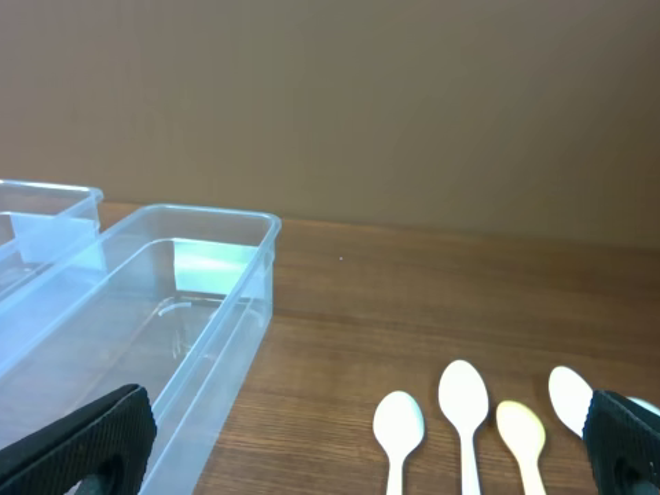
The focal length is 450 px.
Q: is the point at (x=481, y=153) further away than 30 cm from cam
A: Yes
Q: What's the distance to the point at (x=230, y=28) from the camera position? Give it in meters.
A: Depth: 0.541 m.
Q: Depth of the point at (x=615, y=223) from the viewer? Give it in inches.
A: Approximately 22.7 in.
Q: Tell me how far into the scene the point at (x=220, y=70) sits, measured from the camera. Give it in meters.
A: The depth is 0.568 m.
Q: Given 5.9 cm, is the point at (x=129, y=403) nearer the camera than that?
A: No
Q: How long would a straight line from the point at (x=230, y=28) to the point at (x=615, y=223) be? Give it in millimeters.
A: ~558 mm
